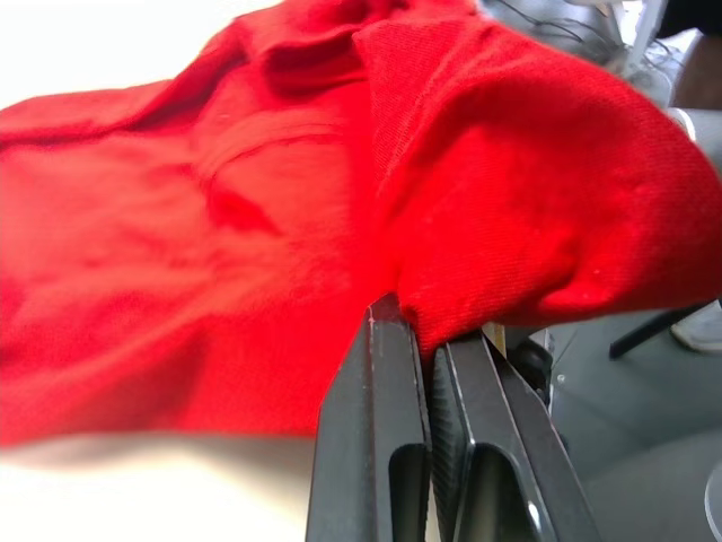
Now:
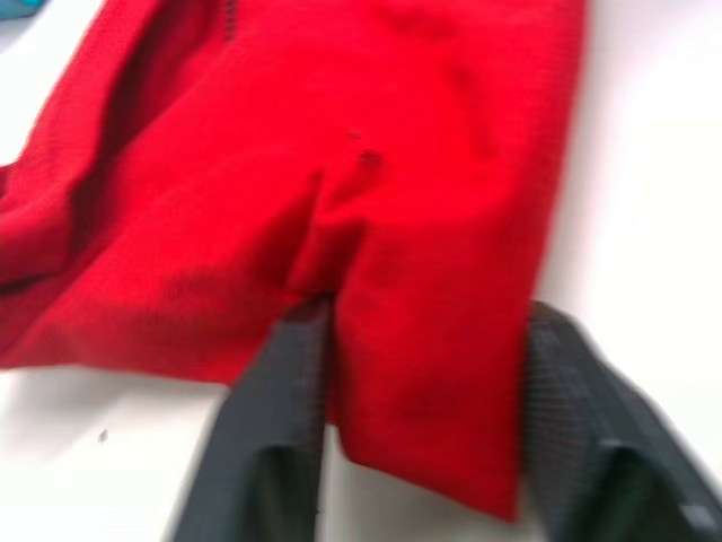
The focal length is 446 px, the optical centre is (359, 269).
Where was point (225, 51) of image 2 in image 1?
out of view
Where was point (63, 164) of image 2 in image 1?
out of view
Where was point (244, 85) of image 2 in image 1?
out of view
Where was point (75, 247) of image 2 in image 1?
out of view
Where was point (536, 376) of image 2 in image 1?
on the gripper
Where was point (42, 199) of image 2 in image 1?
out of view
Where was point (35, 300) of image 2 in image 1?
out of view
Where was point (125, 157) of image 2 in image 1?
out of view
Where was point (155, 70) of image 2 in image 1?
out of view
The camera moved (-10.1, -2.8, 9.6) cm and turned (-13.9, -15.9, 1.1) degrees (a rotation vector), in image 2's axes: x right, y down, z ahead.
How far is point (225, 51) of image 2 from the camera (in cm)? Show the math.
Same point in image 1: out of view, so can't triangulate
Estimated depth ≈ 12.6 cm
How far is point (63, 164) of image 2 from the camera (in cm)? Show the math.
Same point in image 1: out of view, so can't triangulate
Estimated depth ≈ 11.8 cm
